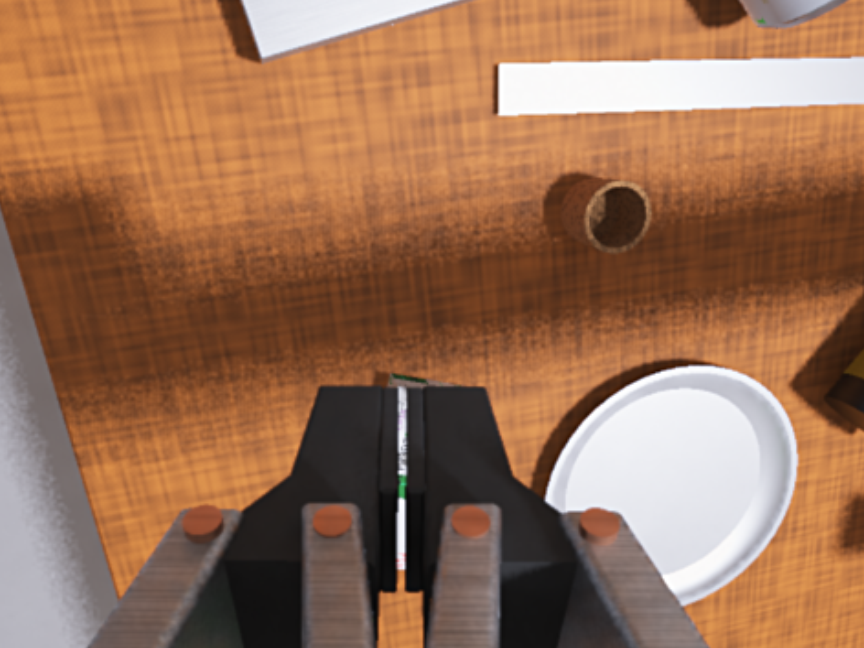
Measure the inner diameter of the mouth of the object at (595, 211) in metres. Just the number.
0.026
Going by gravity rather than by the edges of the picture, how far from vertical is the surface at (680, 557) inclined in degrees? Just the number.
90
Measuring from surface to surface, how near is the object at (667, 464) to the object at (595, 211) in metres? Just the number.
0.070
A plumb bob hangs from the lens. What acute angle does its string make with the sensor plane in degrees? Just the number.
70
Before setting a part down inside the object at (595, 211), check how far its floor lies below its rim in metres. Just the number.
0.024
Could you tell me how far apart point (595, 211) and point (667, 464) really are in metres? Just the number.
0.143
